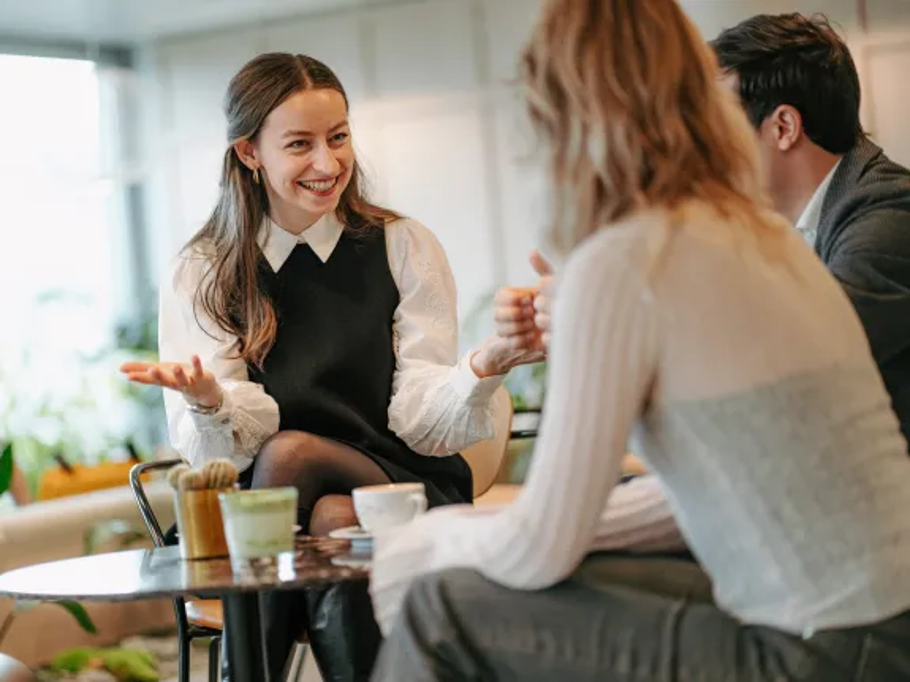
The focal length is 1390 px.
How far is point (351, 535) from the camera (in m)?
1.98
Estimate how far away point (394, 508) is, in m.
1.95
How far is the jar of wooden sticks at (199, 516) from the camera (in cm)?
204.3
